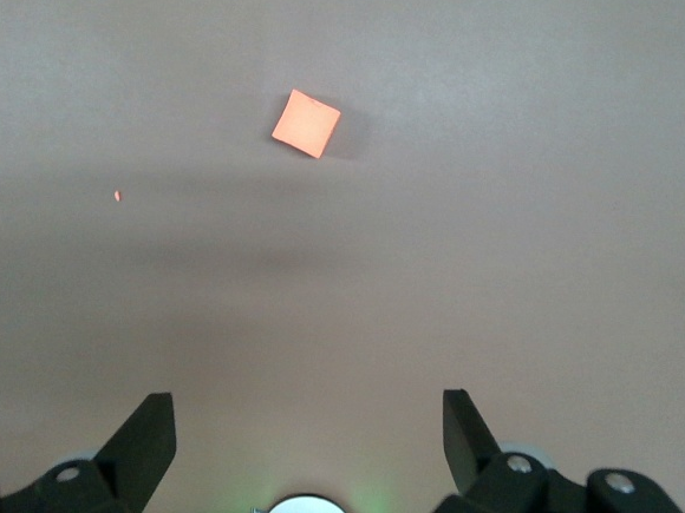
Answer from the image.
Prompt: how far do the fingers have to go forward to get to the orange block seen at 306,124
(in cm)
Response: 39.6 cm along the approach axis.

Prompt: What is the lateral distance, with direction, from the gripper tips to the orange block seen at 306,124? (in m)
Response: Roughly 0.025 m left.

